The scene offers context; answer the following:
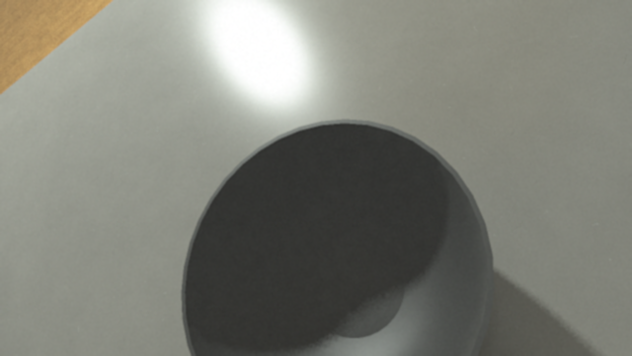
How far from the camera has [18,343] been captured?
417mm

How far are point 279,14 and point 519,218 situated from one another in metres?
0.336

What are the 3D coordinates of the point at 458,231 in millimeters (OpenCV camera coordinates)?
(90, 34, 253)

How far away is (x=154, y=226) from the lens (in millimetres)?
409

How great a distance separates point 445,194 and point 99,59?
53.0cm

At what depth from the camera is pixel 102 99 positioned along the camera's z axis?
52.8 cm

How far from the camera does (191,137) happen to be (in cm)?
43.8

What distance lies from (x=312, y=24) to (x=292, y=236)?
0.789 ft

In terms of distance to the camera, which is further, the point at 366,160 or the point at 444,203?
the point at 366,160

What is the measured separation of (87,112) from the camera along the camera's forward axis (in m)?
0.530

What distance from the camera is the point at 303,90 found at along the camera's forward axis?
15.91 inches

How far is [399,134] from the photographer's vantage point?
0.254m

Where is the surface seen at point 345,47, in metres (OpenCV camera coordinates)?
(0.029, -0.131, 0.405)

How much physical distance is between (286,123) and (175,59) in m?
0.205

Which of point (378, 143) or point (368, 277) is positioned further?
point (368, 277)

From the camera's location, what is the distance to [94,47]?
1.919 ft
